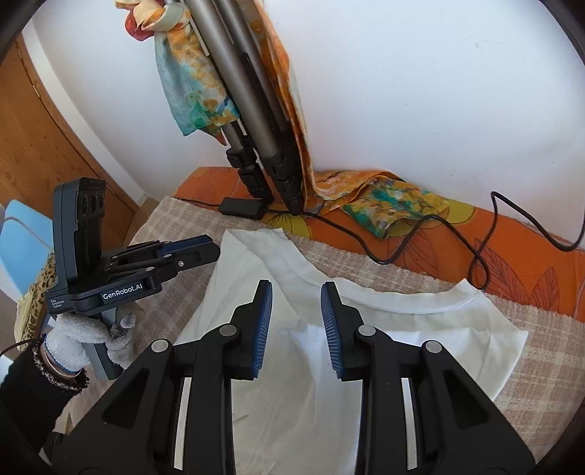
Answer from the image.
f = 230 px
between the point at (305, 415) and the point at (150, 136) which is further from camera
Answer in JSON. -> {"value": "point at (150, 136)"}
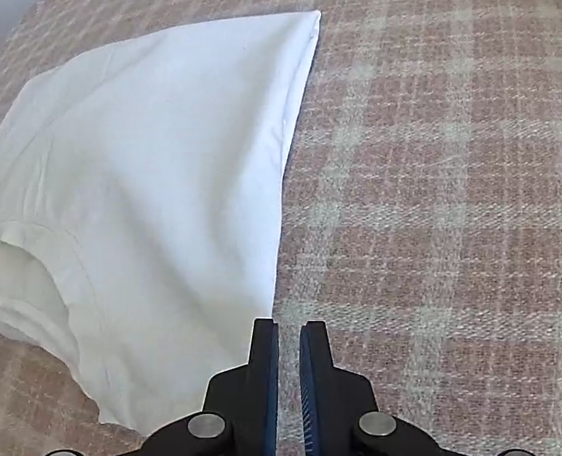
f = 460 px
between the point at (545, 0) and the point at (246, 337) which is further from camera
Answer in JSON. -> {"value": "point at (545, 0)"}
